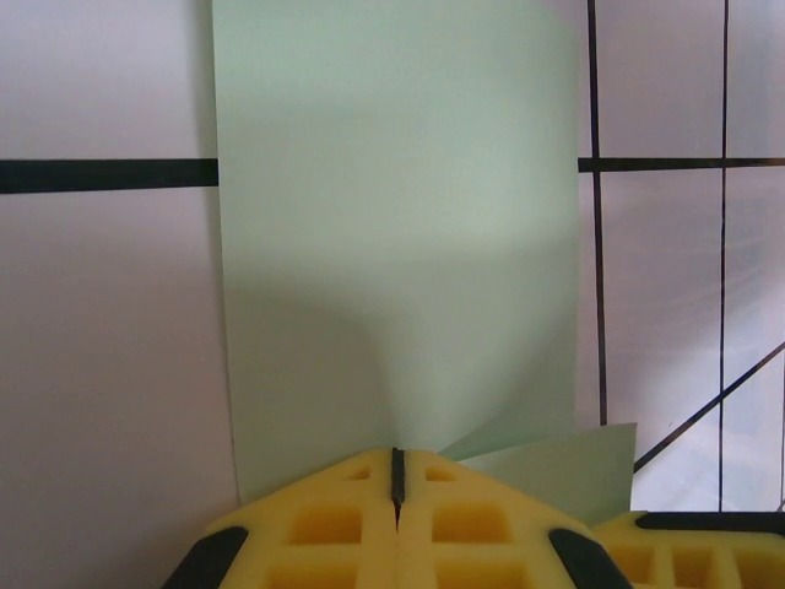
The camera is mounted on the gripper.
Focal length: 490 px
* **the paper at 396,135 vertical alignment error from the tool axis, hand camera:** 2.3 inches up
* **required lateral move for the strip at 22,177:** left
* **forward gap from the jaw tips along the gripper's pointing direction to the paper at 396,135:** 1.1 inches
* **vertical aim offset for the strip at 22,177, gripper frame:** 2.3 inches up
